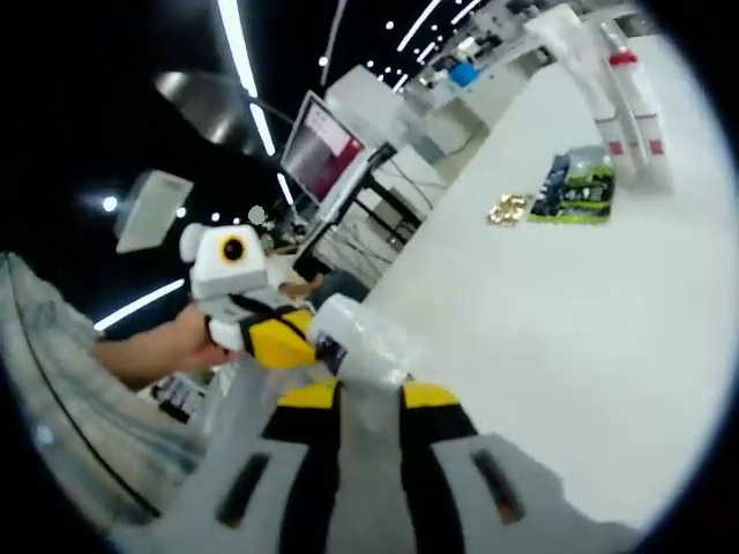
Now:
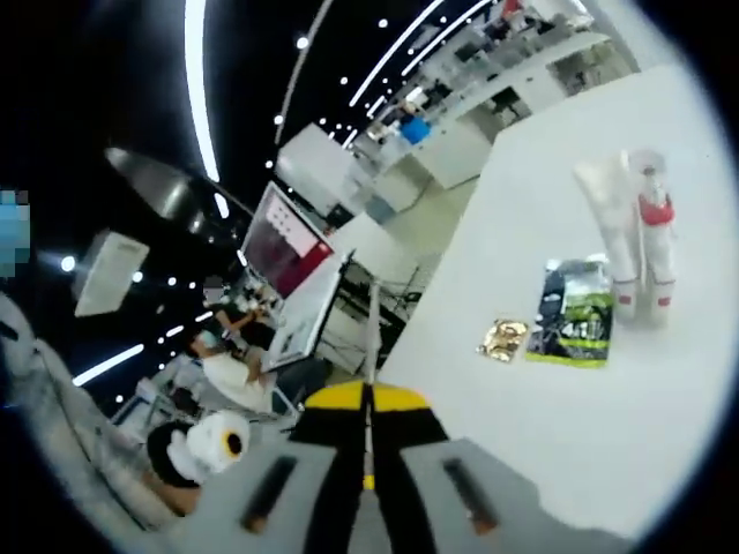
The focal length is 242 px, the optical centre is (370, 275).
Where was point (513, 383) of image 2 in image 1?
[515, 242]
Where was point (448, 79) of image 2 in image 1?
[500, 30]
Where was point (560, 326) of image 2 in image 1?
[563, 192]
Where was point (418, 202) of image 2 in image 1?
[467, 145]
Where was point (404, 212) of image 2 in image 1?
[453, 155]
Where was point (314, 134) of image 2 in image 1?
[362, 75]
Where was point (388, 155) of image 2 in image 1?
[436, 97]
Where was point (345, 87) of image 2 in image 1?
[392, 31]
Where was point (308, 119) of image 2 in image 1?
[355, 61]
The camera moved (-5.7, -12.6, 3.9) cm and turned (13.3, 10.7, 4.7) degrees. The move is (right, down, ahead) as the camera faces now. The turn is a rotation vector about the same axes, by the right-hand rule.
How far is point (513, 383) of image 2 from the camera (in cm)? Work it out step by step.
Match in image 1: (515, 242)
Lens distortion: too large to triangulate
Depth by eye ≈ 24.3 cm
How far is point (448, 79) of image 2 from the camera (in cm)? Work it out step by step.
Match in image 1: (500, 30)
Lens distortion: too large to triangulate
Depth by eye ≈ 379.2 cm
